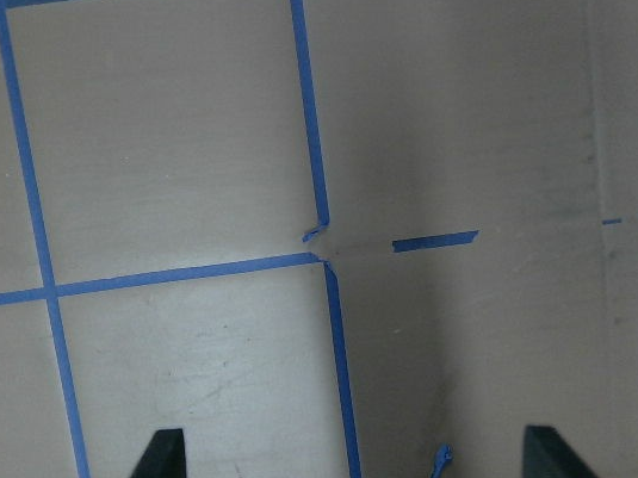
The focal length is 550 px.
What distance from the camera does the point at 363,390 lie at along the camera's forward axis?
49.4 cm

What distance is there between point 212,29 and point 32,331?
0.303 m

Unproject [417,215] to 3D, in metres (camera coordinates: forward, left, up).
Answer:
(0.476, -0.085, 0.021)

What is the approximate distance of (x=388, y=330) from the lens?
19.22 inches

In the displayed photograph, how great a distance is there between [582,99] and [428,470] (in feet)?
1.160

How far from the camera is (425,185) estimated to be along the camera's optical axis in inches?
18.64

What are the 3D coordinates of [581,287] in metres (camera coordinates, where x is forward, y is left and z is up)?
(0.487, -0.231, -0.043)

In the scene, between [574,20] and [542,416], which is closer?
[574,20]

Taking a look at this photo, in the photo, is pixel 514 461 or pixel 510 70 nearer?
pixel 510 70

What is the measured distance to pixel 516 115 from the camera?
1.535ft

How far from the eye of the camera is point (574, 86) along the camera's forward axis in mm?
466

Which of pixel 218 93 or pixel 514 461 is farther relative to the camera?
pixel 514 461

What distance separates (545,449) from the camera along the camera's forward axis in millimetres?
133

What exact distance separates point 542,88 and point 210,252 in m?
0.315

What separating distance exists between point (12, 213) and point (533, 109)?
0.452 meters

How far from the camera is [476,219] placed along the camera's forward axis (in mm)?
478

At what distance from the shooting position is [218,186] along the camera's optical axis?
0.469m

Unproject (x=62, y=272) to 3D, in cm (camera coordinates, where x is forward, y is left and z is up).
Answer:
(47.6, 22.1, -2.9)

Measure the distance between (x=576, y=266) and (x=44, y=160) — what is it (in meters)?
0.467

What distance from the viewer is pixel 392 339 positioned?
0.489 meters

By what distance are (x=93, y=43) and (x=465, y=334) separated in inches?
15.85
